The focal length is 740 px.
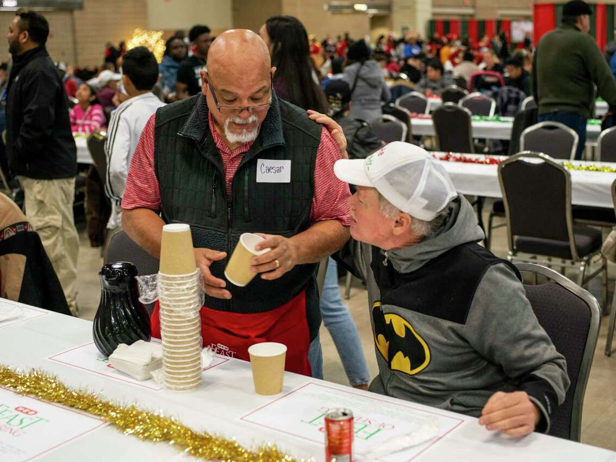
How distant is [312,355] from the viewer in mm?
2189

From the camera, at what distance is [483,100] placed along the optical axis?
26.6 ft

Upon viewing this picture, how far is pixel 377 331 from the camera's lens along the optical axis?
1.78 meters

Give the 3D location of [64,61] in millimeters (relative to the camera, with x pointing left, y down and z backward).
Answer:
(5500, -3836, -16749)

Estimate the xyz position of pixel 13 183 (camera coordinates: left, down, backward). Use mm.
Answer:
(2425, -391, -6102)

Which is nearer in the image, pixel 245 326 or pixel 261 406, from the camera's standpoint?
pixel 261 406

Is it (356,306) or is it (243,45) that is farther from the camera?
(356,306)

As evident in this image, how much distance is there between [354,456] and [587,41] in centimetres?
521

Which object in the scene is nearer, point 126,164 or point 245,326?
point 245,326

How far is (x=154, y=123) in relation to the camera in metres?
2.06

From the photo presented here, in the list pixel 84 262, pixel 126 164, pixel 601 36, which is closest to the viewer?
pixel 126 164

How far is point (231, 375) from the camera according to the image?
167cm

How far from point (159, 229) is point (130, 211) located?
0.12 m

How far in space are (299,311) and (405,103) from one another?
713cm

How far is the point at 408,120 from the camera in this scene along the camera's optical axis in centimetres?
688

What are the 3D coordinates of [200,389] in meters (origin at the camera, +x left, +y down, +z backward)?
(0.23, 0.34, -1.59)

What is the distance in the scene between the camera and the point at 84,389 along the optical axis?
157 cm

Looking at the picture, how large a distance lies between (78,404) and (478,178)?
340 centimetres

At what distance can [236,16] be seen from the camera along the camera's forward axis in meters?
20.0

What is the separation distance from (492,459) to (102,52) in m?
17.7

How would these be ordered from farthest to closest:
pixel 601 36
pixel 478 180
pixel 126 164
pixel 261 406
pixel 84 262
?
pixel 601 36 → pixel 84 262 → pixel 478 180 → pixel 126 164 → pixel 261 406

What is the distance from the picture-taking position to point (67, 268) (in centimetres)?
424

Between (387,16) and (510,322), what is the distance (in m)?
22.4
